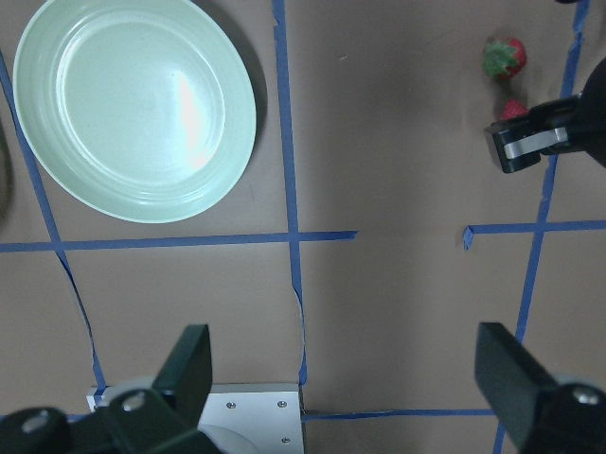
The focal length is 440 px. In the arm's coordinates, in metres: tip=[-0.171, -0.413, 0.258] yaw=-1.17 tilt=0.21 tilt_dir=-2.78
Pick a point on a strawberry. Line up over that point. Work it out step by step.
Strawberry: at (504, 54)
Where the gripper would land: (330, 151)
Offset right in the image ~ 0.132 m
Offset up in the image ~ 0.080 m
Image right, in the arm's axes = (cos(yaw), sin(yaw)) = (cos(-1.17), sin(-1.17)) = (0.390, -0.921)
Image up, in the arm's axes = (-sin(yaw), cos(yaw)) = (0.921, 0.390)
Move = offset right * image right + offset up * image up = 0.132 * (0.390, -0.921) + 0.080 * (0.921, 0.390) = (0.125, -0.090) m
New position = tip + move = (-0.171, -0.413) + (0.125, -0.090) = (-0.046, -0.503) m
Length of the move = sqrt(0.125**2 + (-0.090)**2) = 0.154 m
Lined up before moving (within 0.02 m)? 0.154 >= 0.02, so no
